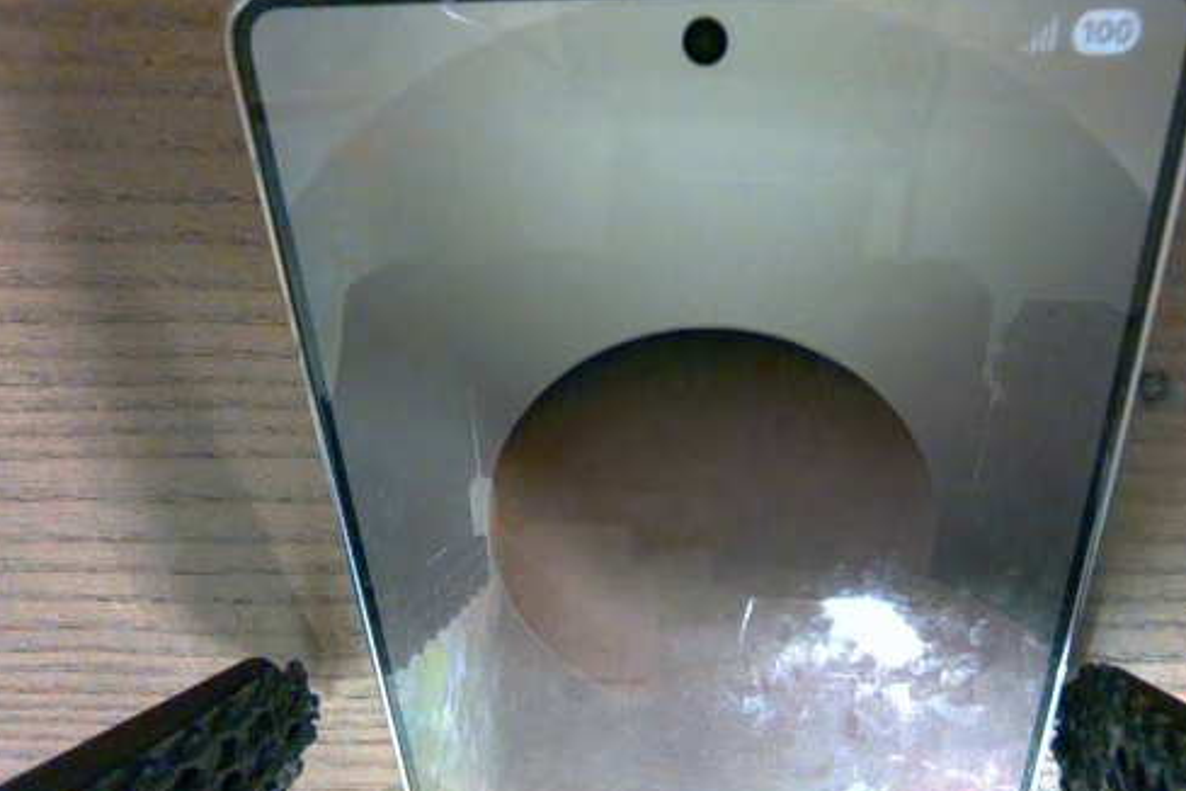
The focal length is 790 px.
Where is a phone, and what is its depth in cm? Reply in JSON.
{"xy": [719, 246], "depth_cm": 7.3}
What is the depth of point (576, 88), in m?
0.07
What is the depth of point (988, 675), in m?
0.09
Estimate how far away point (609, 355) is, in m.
0.08
